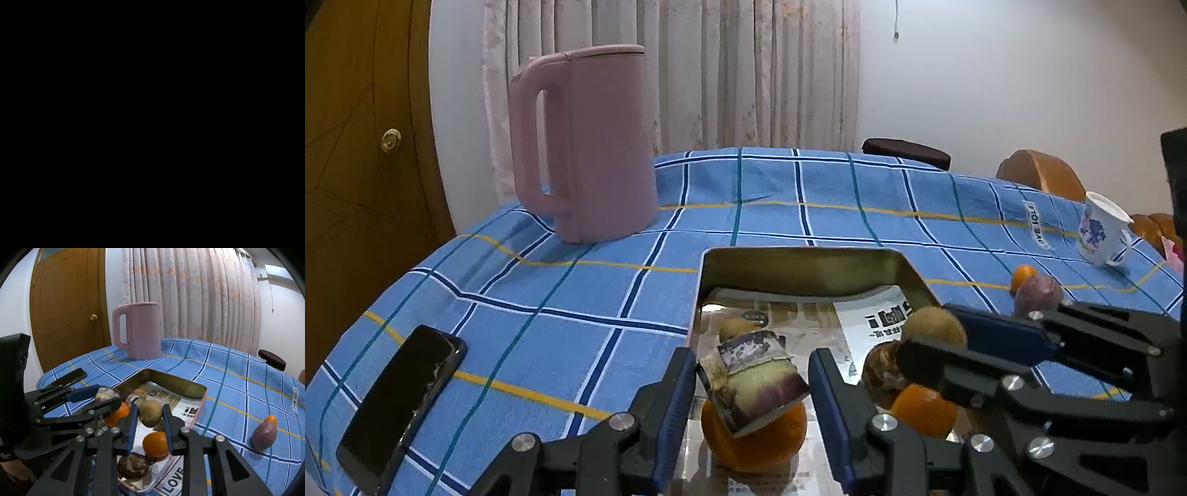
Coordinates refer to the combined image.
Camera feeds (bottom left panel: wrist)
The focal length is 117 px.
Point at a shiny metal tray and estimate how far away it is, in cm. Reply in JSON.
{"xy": [191, 389], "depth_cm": 22.0}
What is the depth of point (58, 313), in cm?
64.5
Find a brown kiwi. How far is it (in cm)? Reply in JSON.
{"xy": [150, 413], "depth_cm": 10.7}
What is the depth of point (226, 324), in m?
1.13
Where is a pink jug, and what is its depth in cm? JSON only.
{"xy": [139, 330], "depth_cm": 38.4}
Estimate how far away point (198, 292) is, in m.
0.90
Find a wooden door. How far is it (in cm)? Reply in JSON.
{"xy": [66, 305], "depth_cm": 66.4}
